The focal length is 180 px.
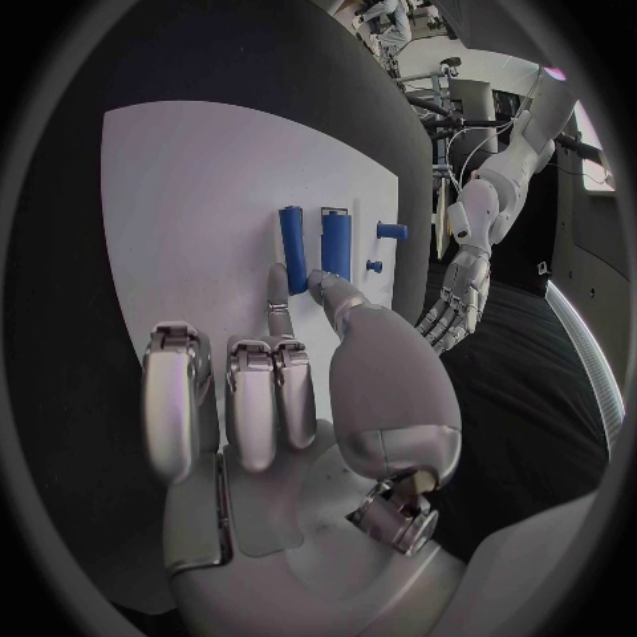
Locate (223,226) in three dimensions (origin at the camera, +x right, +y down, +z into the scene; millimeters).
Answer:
(-61, -49, 104)

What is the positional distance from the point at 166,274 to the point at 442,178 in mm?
1828

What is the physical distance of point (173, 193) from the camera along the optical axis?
0.247 feet

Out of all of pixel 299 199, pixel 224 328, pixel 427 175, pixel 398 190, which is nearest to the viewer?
pixel 224 328

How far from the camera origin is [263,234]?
0.13 meters

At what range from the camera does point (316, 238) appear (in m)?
0.16

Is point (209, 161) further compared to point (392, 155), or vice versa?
point (392, 155)

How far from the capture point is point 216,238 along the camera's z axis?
102 millimetres

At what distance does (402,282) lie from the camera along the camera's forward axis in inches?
15.57

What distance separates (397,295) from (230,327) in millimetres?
362

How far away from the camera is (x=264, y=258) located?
131 mm

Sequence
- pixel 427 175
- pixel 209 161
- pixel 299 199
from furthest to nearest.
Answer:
1. pixel 427 175
2. pixel 299 199
3. pixel 209 161

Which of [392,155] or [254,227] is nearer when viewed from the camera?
[254,227]

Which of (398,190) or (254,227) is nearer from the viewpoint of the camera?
(254,227)

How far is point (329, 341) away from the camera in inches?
8.40

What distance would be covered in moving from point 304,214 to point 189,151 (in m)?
0.10

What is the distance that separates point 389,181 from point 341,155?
0.455ft

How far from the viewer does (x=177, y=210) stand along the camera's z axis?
8.0 cm

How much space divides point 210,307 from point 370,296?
0.22m

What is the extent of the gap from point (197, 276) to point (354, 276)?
179 mm

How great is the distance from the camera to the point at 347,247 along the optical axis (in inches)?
5.94

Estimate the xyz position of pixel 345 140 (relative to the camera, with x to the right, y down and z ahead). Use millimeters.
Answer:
(36, -165, 166)

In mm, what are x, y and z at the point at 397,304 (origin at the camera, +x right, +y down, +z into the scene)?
(194, -24, 391)
